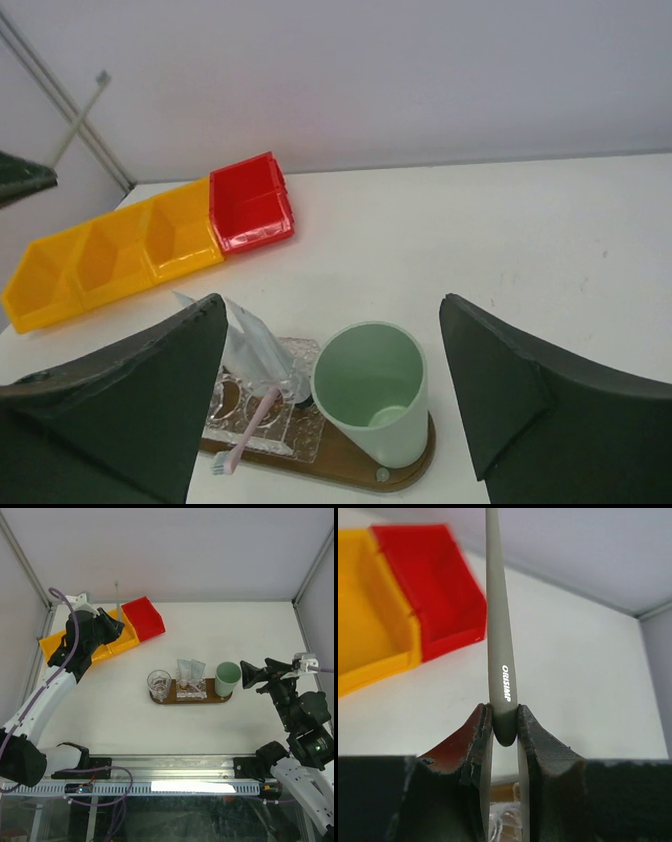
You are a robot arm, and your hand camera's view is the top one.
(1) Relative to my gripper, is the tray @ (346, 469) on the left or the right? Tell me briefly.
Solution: right
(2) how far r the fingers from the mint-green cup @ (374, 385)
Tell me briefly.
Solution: It's 0.250 m.
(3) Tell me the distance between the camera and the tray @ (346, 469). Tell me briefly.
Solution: The tray @ (346, 469) sits about 0.377 m away.
